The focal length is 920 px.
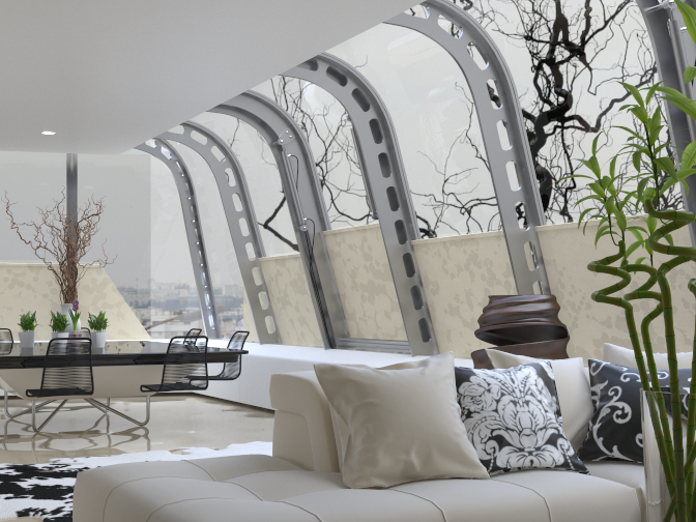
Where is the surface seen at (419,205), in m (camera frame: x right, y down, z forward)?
(0.61, -0.47, 7.92)

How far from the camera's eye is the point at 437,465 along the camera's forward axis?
349 centimetres

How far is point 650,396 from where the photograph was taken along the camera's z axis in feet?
7.48

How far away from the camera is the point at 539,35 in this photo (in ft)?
20.4

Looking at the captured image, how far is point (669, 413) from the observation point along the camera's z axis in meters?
2.24

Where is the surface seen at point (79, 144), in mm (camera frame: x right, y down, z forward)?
(-2876, -1248, 9750)

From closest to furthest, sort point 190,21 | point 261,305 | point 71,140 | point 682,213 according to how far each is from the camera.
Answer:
1. point 682,213
2. point 190,21
3. point 71,140
4. point 261,305

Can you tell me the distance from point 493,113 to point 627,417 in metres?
3.20

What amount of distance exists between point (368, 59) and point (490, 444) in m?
4.54

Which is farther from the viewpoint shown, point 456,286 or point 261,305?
point 261,305

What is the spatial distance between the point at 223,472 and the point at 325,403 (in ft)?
1.69

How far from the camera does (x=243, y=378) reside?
10448 mm

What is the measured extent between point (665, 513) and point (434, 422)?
1.36 m

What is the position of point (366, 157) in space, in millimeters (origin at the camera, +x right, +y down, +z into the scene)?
(150, -872, 7881)

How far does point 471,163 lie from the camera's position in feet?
23.7

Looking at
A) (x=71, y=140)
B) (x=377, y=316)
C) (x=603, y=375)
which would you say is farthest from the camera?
(x=71, y=140)

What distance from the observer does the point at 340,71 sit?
7.79 metres

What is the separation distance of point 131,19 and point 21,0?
661mm

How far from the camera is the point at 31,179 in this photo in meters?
11.4

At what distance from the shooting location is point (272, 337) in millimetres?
10762

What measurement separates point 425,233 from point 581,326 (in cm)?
182

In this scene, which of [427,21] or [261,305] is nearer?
[427,21]

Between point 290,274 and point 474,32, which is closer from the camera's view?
point 474,32
